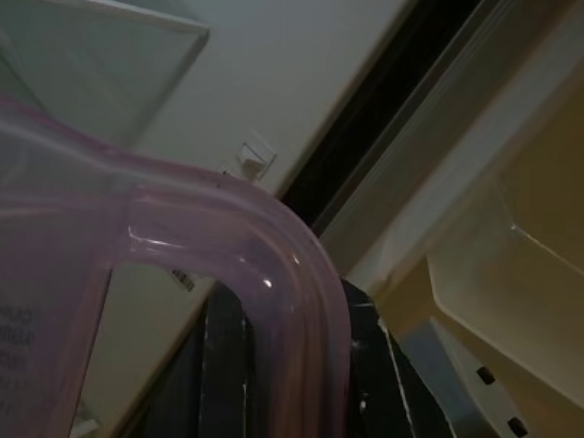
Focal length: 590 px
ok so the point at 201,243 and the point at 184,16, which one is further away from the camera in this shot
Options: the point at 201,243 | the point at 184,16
the point at 184,16
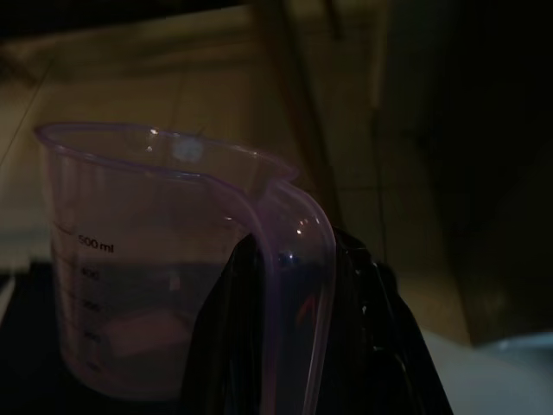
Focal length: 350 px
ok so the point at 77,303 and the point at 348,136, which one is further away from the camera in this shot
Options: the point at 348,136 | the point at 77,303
the point at 348,136
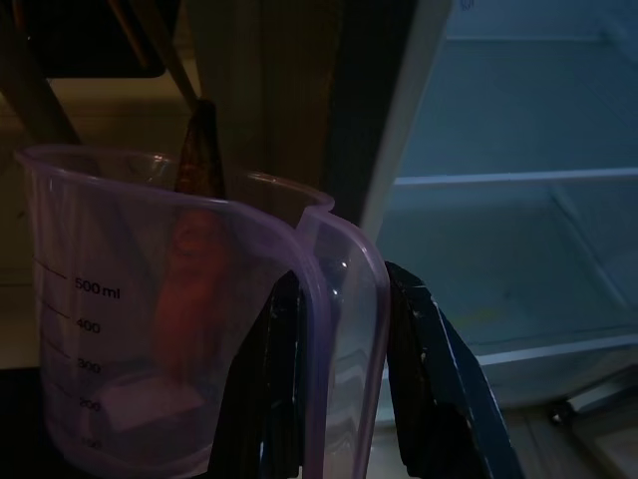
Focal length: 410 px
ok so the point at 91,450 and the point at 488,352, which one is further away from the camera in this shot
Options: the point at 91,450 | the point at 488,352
the point at 488,352
